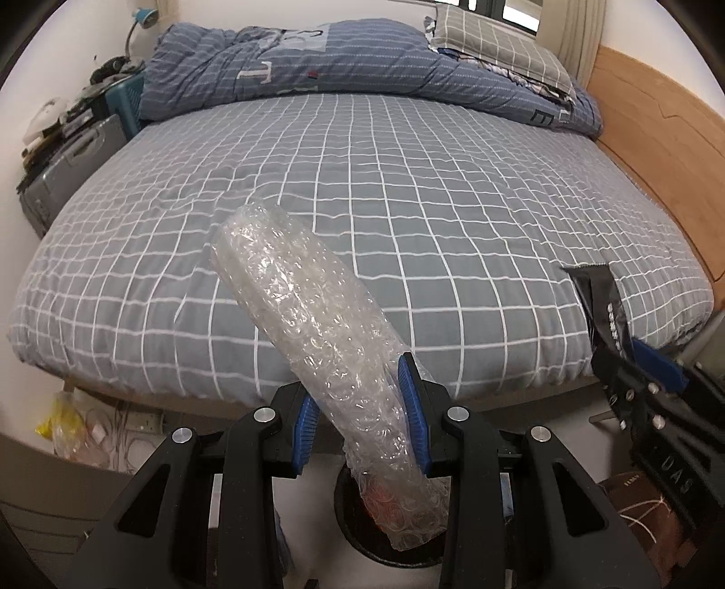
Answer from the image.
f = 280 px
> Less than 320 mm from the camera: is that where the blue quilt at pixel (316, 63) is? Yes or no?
No
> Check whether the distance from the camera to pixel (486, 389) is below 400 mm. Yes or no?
Yes
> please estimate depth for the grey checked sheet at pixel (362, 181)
402 mm
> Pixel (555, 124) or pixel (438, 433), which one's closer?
Pixel (438, 433)
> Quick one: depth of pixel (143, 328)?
244 mm
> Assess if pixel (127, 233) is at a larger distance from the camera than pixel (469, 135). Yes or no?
No
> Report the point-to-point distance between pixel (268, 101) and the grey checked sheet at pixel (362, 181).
705 mm
